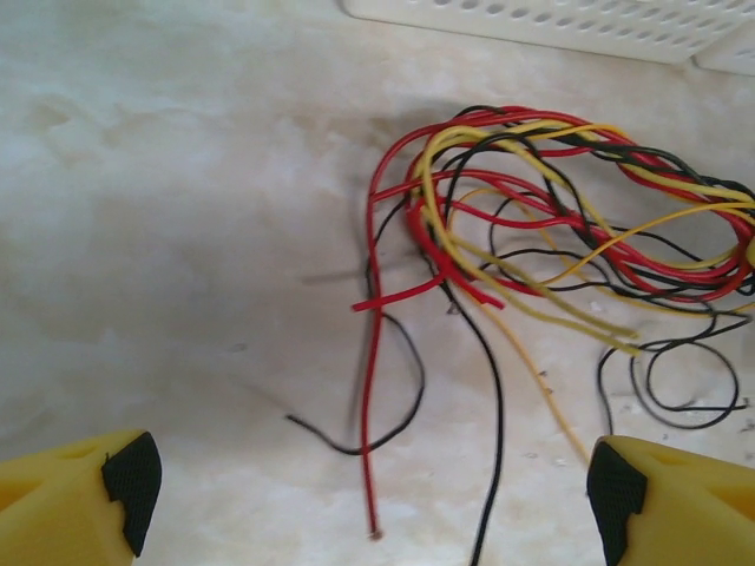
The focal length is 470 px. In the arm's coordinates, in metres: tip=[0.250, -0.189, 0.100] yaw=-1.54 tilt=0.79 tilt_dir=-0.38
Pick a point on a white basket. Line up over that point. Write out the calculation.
White basket: at (662, 30)
Where the gripper would land: (284, 433)
Error right in the image ≈ 0.195 m
Error up in the image ≈ 0.216 m
Image right, in the arm's axes = (cos(yaw), sin(yaw)) = (cos(-1.54), sin(-1.54)) = (0.031, -1.000)
Image up, in the arm's axes = (-sin(yaw), cos(yaw)) = (1.000, 0.031)
Move = error right * image right + error up * image up = 0.195 * (0.031, -1.000) + 0.216 * (1.000, 0.031) = (0.222, -0.188) m
Goal = tip + move = (0.250, -0.189) + (0.222, -0.188) = (0.472, -0.377) m
Distance to move = sqrt(0.222^2 + (-0.188)^2) = 0.291 m
Lined up already (within 0.02 m)? 0.291 >= 0.02, so no
